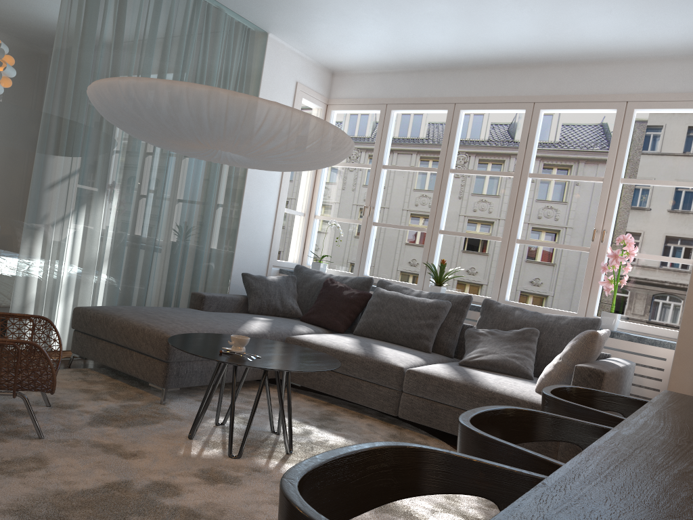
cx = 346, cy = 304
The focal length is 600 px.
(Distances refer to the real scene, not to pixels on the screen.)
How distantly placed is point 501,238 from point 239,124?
9.04 ft

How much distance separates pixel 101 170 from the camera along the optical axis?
4070mm

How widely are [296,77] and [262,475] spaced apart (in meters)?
4.06

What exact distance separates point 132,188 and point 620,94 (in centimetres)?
363

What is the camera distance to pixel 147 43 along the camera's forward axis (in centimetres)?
419

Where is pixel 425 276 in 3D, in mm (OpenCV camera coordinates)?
(692, -250, 5254)

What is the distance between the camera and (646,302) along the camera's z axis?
53130 mm

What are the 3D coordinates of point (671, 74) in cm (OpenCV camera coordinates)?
(231, -164, 424)

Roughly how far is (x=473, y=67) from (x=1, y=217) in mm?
3780

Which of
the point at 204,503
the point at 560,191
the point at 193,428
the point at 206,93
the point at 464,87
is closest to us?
the point at 204,503

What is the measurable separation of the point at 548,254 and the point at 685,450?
59.6 m

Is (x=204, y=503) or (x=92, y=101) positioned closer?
(x=204, y=503)

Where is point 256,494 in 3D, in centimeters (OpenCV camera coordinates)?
(-36, 75, 236)

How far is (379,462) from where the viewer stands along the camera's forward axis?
1.02 m

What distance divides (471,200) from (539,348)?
60.6 metres

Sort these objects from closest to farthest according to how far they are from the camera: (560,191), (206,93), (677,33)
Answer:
1. (206,93)
2. (677,33)
3. (560,191)

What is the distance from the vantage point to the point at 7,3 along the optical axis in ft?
11.2

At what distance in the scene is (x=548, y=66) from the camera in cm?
473

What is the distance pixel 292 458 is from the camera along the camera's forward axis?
2.85 m

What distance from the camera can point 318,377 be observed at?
3.97 meters

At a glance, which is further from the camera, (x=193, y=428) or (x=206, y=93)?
(x=193, y=428)

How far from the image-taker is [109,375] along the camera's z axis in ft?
12.6

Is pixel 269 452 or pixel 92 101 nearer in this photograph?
pixel 269 452
